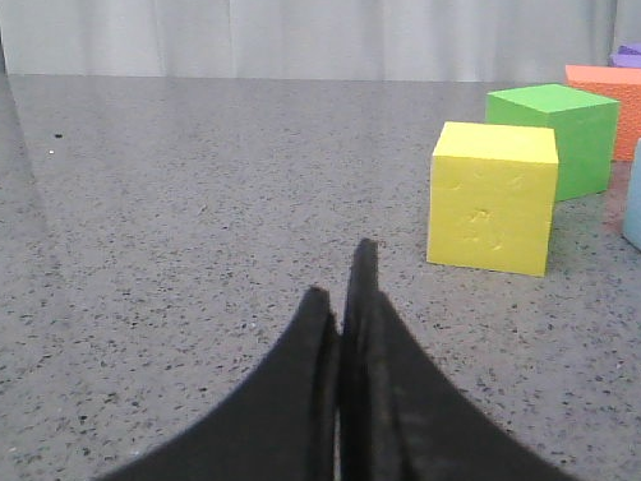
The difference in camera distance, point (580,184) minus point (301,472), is 34cm.
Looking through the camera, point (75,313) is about 30cm away.
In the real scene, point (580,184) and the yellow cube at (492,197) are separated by 13cm, point to point.
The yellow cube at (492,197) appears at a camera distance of 30cm.
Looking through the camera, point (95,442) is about 23cm away.
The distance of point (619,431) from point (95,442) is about 18cm.
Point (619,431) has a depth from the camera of 22cm.
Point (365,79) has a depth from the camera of 75cm.
